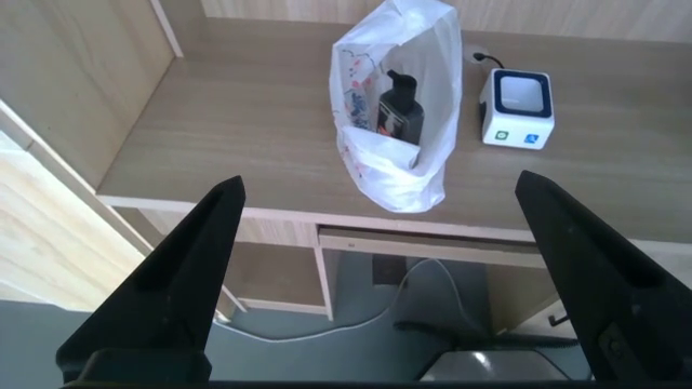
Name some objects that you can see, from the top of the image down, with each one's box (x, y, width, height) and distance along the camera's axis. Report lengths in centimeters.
- white plastic bag: [330, 0, 133, 213]; 62.3 cm
- black pump bottle: [377, 70, 47, 75]; 48.5 cm

